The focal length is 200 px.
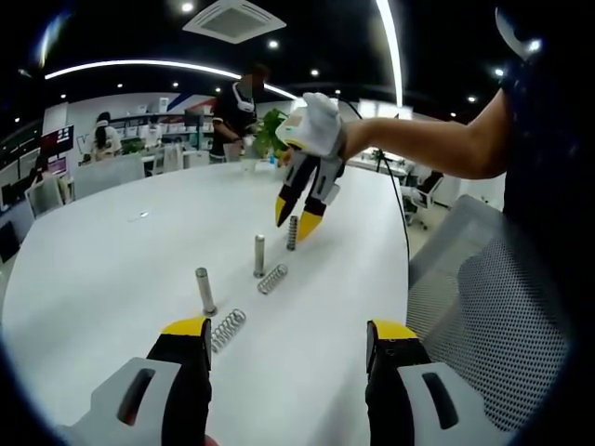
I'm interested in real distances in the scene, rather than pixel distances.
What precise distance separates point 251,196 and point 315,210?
359mm

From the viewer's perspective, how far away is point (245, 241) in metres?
0.34

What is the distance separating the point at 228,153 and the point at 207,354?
1461 mm

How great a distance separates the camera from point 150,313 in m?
0.16

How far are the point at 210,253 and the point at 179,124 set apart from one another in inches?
189.91

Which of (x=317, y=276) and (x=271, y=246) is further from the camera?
(x=271, y=246)

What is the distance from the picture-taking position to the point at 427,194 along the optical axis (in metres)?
2.75

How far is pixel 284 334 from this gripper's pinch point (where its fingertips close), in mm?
78

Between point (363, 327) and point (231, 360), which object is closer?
point (231, 360)

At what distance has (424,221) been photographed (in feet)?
10.96

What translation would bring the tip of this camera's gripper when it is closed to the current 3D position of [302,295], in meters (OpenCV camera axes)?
(0.005, 0.021, 0.118)

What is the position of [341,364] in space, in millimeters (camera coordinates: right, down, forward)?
(43, 124, 148)

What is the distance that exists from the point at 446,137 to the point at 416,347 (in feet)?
1.02

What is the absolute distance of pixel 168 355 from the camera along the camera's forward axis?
0.06 metres

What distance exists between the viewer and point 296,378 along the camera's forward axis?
13.4 cm

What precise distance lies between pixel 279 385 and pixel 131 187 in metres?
0.96

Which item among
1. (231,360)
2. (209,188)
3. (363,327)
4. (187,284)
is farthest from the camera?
(209,188)

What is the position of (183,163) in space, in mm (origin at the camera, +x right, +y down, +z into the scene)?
(-1640, -994, 2442)

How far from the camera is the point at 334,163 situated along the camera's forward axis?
0.26 meters

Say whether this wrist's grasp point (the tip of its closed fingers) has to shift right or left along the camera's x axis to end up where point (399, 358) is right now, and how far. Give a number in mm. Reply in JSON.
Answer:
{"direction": "right", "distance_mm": 43}

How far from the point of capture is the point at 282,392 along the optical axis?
12.0 centimetres

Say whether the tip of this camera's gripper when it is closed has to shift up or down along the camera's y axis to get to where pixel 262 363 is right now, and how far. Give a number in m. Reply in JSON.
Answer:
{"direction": "down", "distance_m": 0.059}

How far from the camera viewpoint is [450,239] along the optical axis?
0.25m

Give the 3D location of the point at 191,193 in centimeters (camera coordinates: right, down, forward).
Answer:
(-34.3, -12.3, 58.4)

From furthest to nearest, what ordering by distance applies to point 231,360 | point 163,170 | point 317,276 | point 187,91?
point 187,91 > point 163,170 > point 317,276 > point 231,360

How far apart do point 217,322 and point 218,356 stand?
0.04 metres

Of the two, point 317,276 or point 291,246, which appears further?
point 291,246
